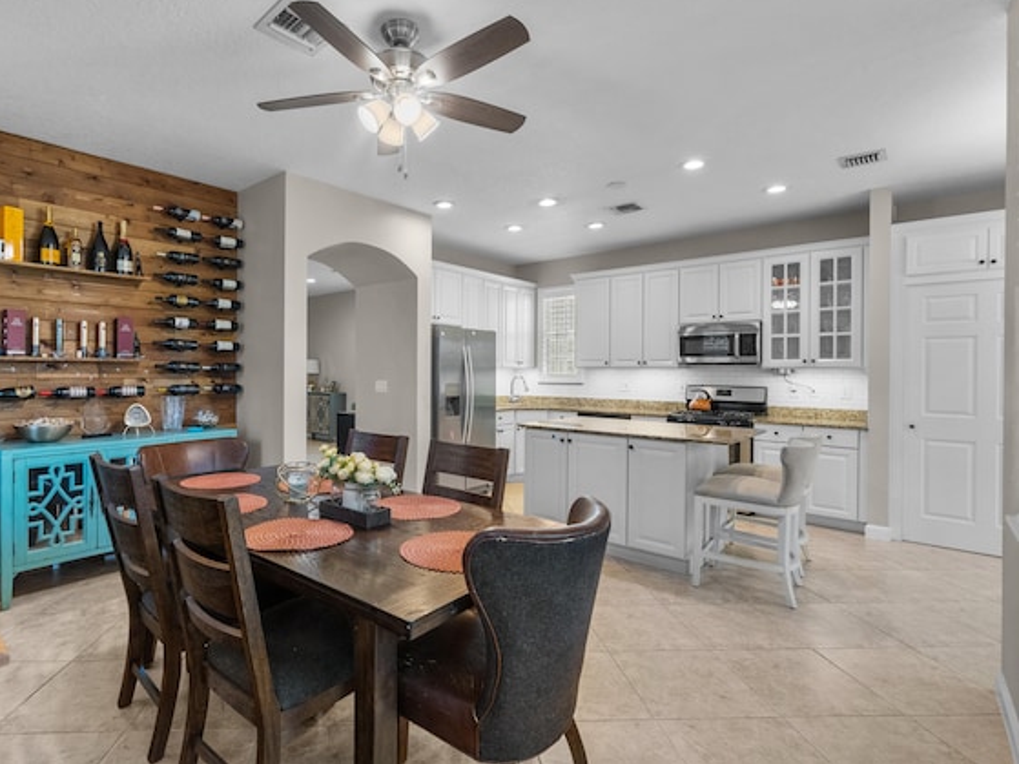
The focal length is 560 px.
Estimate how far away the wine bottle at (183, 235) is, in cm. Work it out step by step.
Opposite edges: (156, 229), (204, 238)
Real size ≈ 34.4 cm
Size in pixels = √((204 - 156)² + (238 - 229)²) = 49 px
Distance = focal length × real size / size in pixels = 560 × 34.4 / 49 = 393.1 cm
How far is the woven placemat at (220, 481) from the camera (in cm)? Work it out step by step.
Opposite edges: (179, 485), (261, 478)
Real size ≈ 36.7 cm
Size in pixels = √((261 - 179)² + (485 - 478)²) = 82 px
Distance = focal length × real size / size in pixels = 560 × 36.7 / 82 = 250.6 cm
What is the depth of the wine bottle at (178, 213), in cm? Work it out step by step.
Opposite edges: (151, 207), (204, 218)
Real size ≈ 38.7 cm
Size in pixels = √((204 - 151)² + (218 - 207)²) = 54 px
Distance = focal length × real size / size in pixels = 560 × 38.7 / 54 = 401.3 cm
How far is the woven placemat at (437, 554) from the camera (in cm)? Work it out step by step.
Opposite edges: (399, 551), (465, 551)
Real size ≈ 19.4 cm
Size in pixels = 465 - 399 = 66 px
Distance = focal length × real size / size in pixels = 560 × 19.4 / 66 = 164.6 cm
